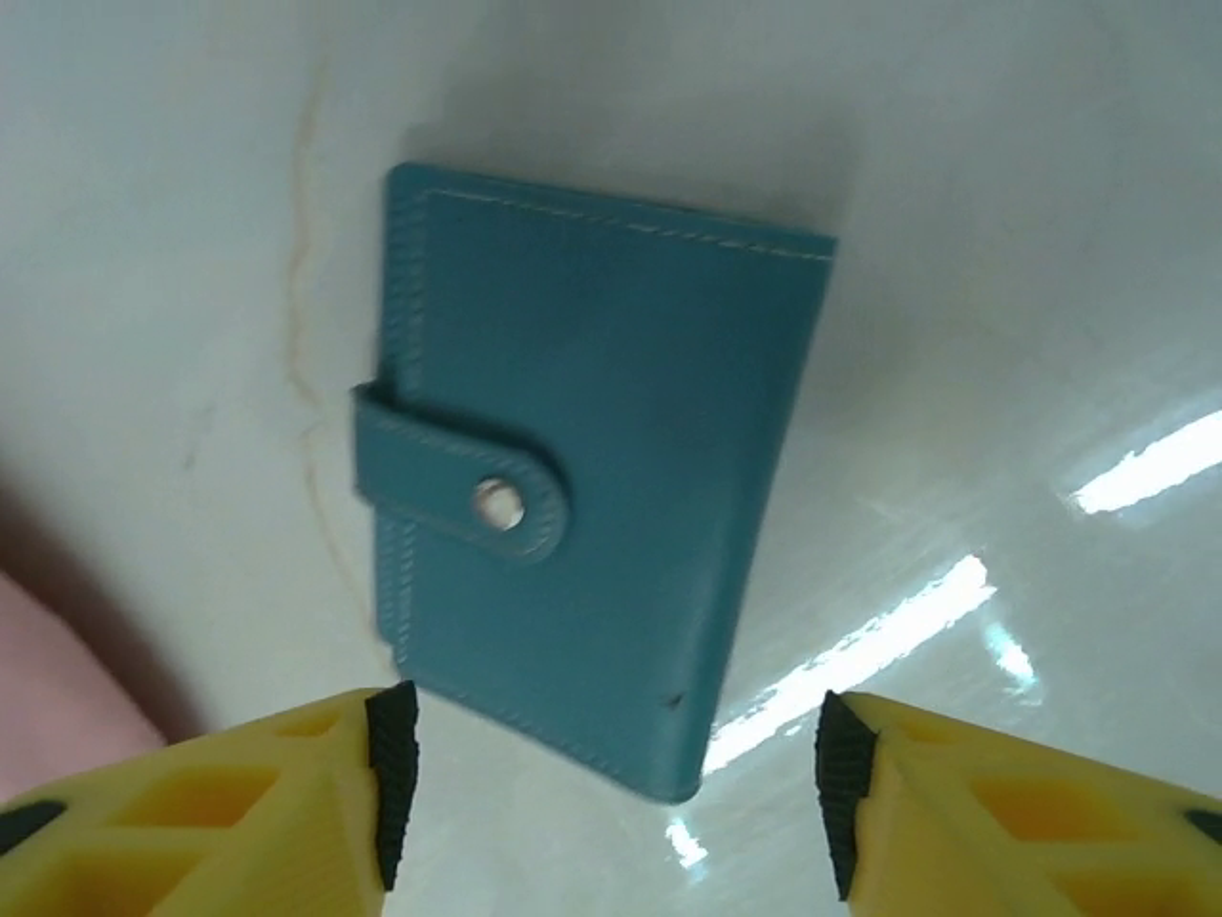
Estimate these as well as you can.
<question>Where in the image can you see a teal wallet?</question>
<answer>(594, 516)</answer>
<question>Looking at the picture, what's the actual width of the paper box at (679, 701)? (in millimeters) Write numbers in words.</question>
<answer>can't see any paper box</answer>
